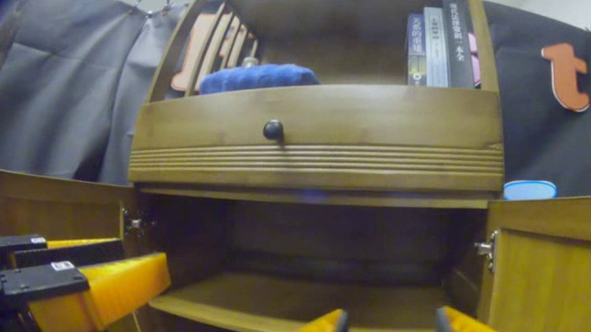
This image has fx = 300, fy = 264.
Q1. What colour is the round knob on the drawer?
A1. The drawer knob is black.

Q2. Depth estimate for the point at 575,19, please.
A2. 31.3 in

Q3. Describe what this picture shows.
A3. A wooden cabinet stands with its lower doors open, a closed drawer above them and some books and a blue cloth-like item on top, while orange and black gripper parts show at the bottom of the view.

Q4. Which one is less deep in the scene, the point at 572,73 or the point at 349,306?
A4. The point at 349,306

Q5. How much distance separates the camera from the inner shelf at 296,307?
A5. 17.6 in

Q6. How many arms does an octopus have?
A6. An octopus has eight arms.

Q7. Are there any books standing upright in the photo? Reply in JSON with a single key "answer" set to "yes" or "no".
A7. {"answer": "yes"}

